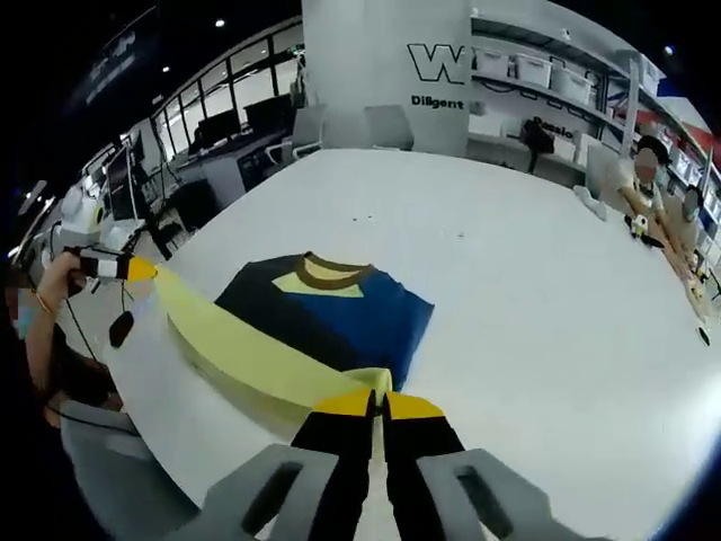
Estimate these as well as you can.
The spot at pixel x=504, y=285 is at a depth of 35 cm.
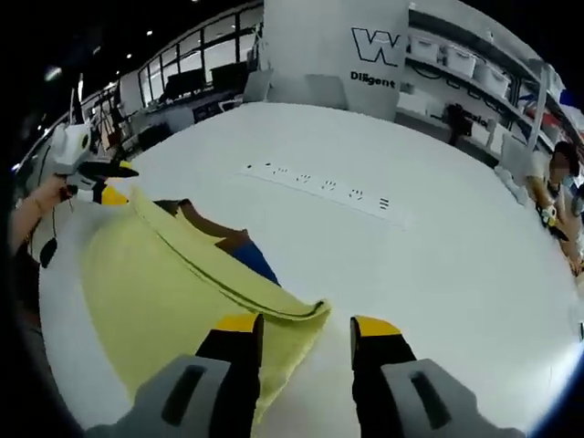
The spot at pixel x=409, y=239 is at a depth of 18 cm.
